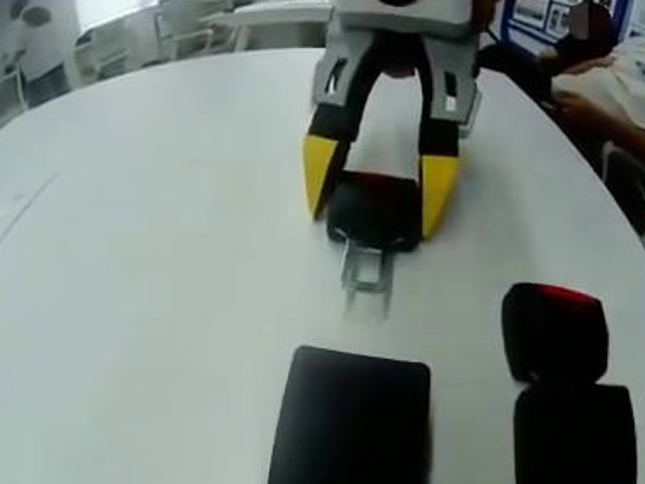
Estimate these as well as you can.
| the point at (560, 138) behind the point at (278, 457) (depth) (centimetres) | 27.9 |
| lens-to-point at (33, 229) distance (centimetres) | 24.4 |
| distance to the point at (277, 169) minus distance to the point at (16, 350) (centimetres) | 11.7 |
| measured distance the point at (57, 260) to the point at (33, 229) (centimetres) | 7.6 |
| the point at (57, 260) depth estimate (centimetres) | 21.0 |
